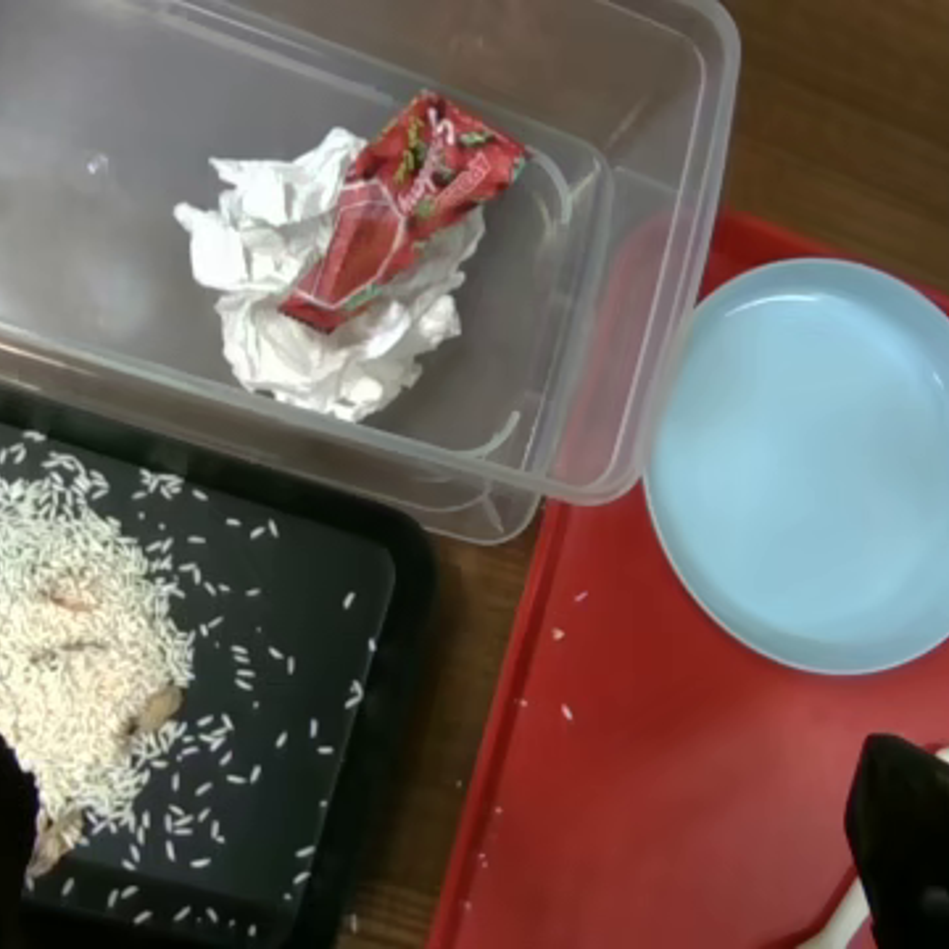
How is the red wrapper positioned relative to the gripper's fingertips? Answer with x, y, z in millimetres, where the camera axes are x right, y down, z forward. (-1, -161, 256)
